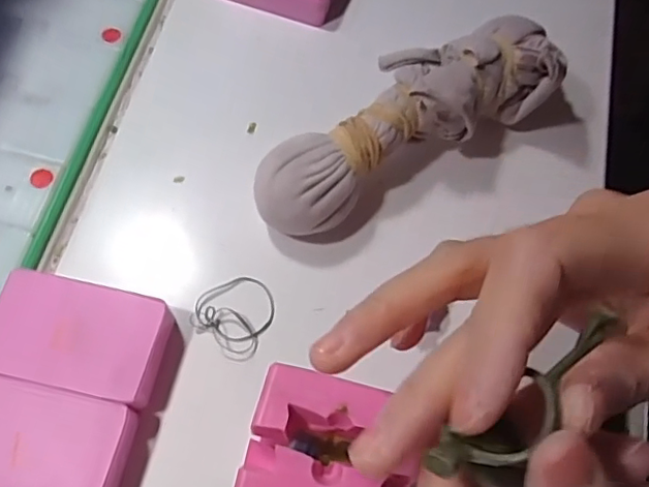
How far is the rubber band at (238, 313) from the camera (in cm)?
27.2
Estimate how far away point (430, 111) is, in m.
0.264
